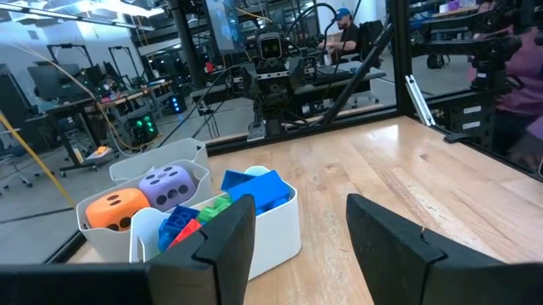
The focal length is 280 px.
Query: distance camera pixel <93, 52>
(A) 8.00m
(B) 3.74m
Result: (B) 3.74m
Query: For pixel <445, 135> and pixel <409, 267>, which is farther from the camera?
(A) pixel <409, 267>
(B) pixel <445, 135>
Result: (B) pixel <445, 135>
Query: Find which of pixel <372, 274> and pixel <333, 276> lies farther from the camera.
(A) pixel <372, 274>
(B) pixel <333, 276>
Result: (B) pixel <333, 276>
